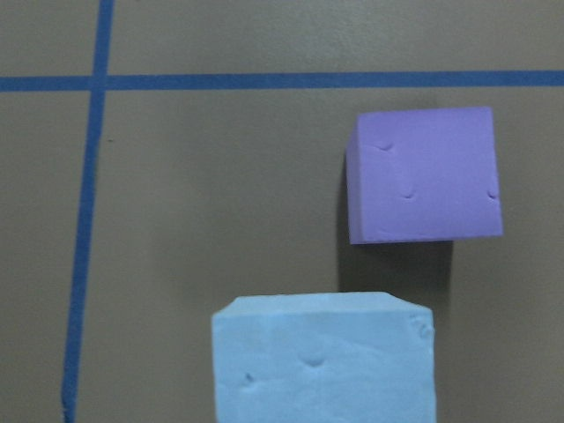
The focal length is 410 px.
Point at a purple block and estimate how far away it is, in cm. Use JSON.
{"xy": [421, 172], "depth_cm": 18.4}
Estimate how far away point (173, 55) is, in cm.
26.2
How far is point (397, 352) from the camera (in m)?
0.135
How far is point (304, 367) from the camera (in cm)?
13.6
